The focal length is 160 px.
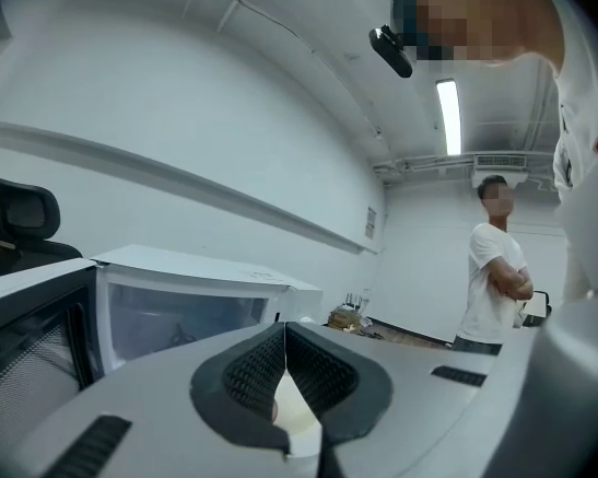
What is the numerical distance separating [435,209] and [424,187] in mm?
516

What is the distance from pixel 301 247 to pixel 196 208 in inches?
47.38

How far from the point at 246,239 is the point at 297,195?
0.680m

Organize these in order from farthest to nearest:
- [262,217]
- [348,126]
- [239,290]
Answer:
[348,126] → [262,217] → [239,290]

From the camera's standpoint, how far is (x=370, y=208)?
115.09 inches

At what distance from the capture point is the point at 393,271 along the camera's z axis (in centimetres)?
314.5

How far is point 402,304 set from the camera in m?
2.864

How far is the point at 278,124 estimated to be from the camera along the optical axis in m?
1.433

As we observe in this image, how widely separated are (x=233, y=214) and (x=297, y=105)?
56.81 inches

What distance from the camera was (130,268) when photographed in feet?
0.527

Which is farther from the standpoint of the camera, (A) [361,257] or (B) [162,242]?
(A) [361,257]

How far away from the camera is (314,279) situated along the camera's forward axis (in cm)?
215.6

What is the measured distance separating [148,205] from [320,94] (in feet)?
7.384

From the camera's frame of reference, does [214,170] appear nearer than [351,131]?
Yes

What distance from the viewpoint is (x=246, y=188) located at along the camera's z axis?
1.265 meters

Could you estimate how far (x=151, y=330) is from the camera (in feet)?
0.943

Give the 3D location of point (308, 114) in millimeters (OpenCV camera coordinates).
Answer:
(142, -1484, 1715)

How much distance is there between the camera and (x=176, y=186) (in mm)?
1009

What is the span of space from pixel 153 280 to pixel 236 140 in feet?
4.390

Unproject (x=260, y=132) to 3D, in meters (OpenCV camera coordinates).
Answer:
(-0.326, -0.954, 1.312)

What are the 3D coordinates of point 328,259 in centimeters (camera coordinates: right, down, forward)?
(42.2, 29.5, 233.6)

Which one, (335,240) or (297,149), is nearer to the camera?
(297,149)

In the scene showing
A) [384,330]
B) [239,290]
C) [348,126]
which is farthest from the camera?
[384,330]
